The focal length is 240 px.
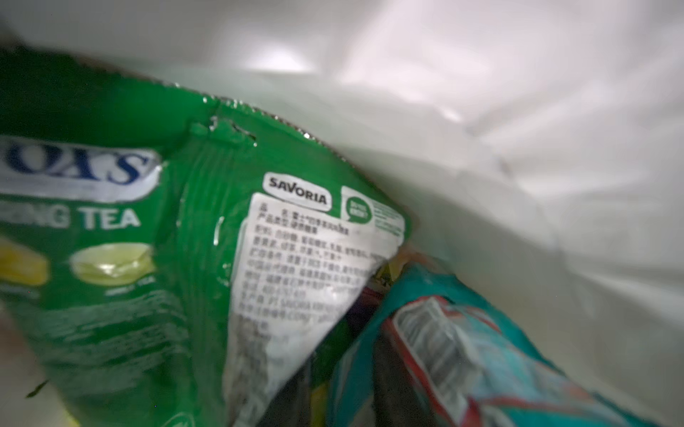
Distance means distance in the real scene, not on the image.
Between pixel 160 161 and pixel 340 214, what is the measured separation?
0.046 m

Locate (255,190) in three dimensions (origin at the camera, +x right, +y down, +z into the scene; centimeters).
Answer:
(-2.2, -0.6, 6.1)

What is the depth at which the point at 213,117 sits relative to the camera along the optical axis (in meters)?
0.060

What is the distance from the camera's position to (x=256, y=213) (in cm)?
6.1

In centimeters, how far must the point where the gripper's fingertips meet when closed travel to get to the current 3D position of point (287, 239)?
5.5

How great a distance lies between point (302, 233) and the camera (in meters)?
0.066

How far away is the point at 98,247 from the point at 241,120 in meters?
0.041

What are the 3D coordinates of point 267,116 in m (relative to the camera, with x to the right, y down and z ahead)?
(-0.021, -0.025, 0.066)

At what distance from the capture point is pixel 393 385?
0.229ft

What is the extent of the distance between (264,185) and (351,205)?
2.5 centimetres

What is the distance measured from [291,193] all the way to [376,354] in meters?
0.058

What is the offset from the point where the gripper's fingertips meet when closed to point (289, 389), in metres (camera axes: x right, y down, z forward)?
(-0.014, -0.004, -0.026)

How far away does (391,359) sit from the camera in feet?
0.257

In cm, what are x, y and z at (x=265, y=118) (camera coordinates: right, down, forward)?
(-2.1, -2.4, 6.5)

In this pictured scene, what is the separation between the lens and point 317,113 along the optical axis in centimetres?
6.3

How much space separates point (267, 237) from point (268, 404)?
42 millimetres

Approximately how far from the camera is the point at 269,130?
0.065 m

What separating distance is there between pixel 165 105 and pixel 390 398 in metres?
0.092

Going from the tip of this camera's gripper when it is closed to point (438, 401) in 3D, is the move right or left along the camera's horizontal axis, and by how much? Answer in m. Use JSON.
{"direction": "right", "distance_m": 0.024}

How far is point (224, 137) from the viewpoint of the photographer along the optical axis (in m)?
0.061

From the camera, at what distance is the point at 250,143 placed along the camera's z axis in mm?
62
